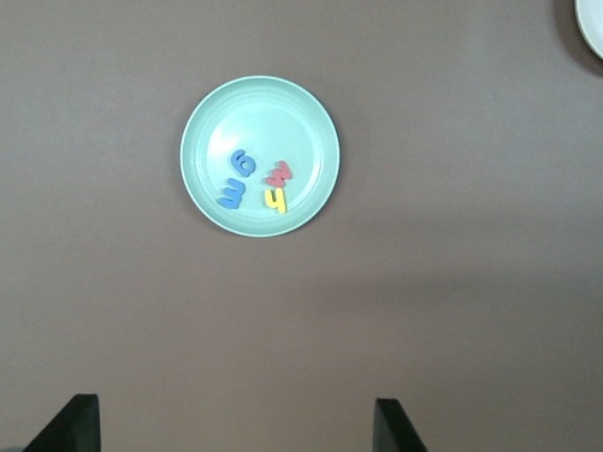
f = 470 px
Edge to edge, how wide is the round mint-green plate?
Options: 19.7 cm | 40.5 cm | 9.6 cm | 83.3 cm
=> 19.7 cm
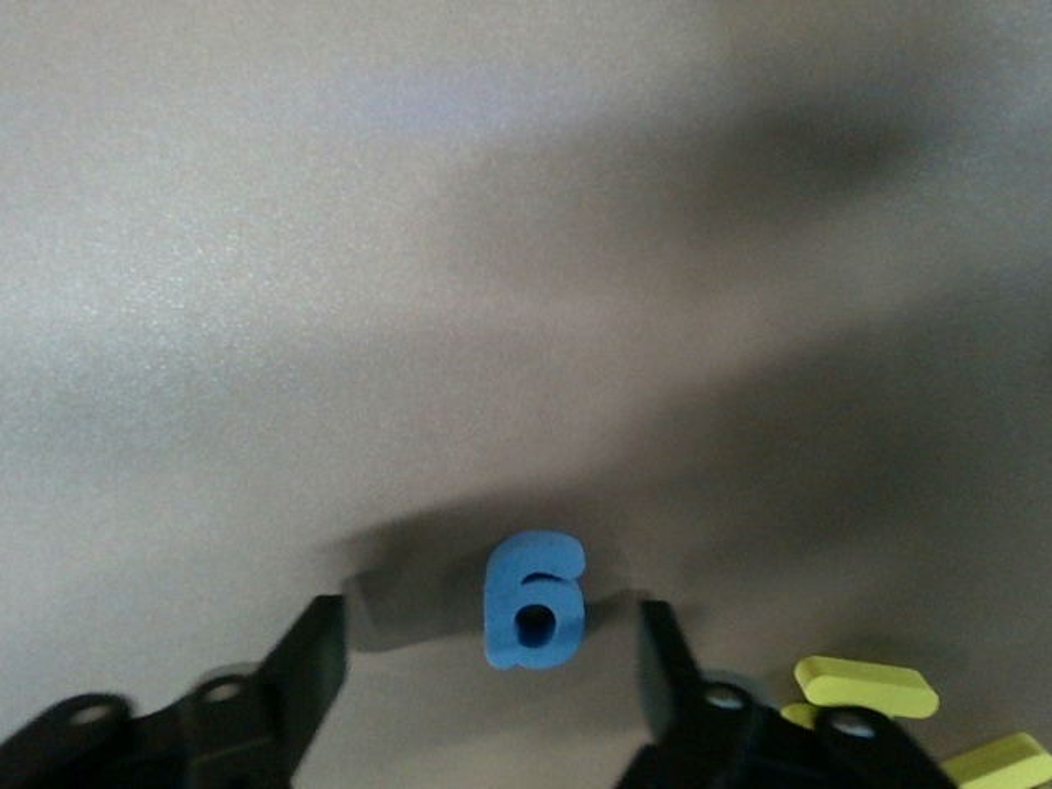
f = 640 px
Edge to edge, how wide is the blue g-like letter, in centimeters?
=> 2.3 cm
